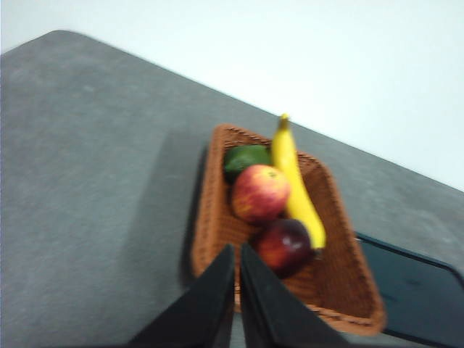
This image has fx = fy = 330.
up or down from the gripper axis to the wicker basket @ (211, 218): down
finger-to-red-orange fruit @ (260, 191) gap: 0.257 metres
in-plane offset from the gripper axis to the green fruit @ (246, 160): right 0.010 metres, then down 0.065 metres
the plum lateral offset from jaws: right 0.046 metres
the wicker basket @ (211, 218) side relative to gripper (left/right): left
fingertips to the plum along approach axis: 0.179 metres
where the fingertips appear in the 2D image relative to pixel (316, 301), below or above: above
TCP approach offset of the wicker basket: 0.176 metres
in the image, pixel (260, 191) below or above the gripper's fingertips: above
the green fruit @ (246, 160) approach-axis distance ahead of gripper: 0.312 metres
